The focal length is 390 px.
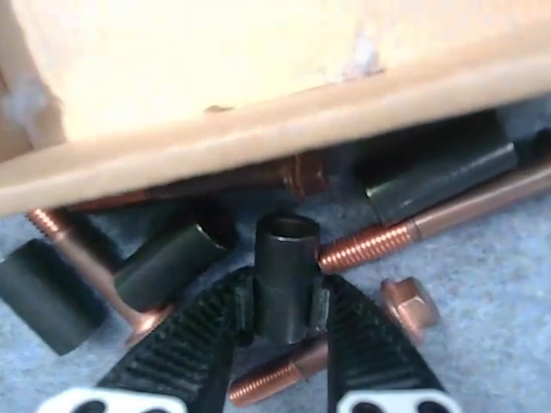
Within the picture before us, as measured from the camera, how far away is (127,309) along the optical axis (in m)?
0.112

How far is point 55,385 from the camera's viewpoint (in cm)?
13.2

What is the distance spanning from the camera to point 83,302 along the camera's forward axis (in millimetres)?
118

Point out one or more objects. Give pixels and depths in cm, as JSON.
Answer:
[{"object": "loose sleeve", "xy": [171, 253], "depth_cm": 9.5}, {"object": "long bolt", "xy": [412, 224], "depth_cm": 9.6}, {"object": "held sleeve", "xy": [287, 249], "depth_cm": 9.6}]

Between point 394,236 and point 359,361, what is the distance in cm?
3.2

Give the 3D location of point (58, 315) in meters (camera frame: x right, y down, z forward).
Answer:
(-0.067, 0.032, 0.116)

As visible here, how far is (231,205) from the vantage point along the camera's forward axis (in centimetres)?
10.6

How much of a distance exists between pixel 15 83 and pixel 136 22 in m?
0.034

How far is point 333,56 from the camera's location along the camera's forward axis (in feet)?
0.290

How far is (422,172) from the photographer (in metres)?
0.085

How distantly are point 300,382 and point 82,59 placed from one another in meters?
0.112

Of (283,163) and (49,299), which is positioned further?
(49,299)

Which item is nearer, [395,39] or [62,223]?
[395,39]

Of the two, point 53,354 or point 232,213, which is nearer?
point 232,213

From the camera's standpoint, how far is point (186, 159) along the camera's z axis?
0.163 feet

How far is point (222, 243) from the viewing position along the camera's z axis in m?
0.100

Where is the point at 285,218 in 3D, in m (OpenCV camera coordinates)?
(0.000, 0.003, 0.102)

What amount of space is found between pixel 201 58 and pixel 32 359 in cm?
11.3
